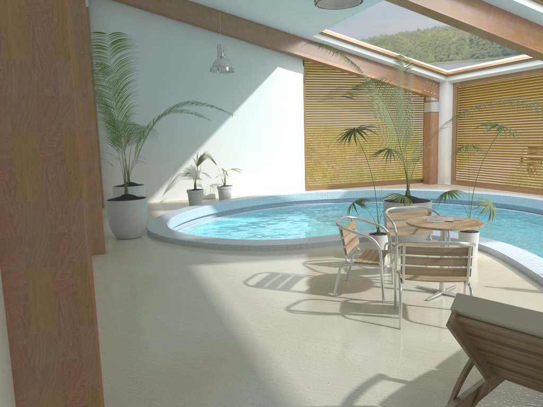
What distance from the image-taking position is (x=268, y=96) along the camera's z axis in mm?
12677

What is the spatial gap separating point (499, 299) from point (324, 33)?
9464 mm

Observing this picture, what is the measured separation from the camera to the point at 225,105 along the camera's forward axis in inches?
485

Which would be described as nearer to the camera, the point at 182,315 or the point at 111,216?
the point at 182,315

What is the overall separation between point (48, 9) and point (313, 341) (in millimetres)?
2866

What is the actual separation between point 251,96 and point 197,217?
13.1 feet

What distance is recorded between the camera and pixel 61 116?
171 centimetres

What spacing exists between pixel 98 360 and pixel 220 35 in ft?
36.9

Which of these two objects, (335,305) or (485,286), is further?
(485,286)

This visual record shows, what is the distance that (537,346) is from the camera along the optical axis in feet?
5.97

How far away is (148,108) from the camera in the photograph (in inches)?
460

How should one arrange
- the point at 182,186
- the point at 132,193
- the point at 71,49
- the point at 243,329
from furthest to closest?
the point at 182,186
the point at 132,193
the point at 243,329
the point at 71,49

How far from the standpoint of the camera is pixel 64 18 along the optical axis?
168 centimetres

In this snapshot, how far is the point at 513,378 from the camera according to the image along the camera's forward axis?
2266mm

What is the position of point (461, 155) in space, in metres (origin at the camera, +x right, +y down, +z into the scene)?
(5.69, -1.45, 14.08)

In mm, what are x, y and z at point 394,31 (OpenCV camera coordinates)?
(4972, -6992, 19048)

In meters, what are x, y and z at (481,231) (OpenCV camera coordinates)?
(3.86, 0.52, 8.64)

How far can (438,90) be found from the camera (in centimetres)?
1408

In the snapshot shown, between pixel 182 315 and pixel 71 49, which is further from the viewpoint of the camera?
pixel 182 315

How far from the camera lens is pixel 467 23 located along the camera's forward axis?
8.22 meters

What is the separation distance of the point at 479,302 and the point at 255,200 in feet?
32.6

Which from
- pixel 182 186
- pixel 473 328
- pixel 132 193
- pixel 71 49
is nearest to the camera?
pixel 71 49

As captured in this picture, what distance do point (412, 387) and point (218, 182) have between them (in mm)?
9987
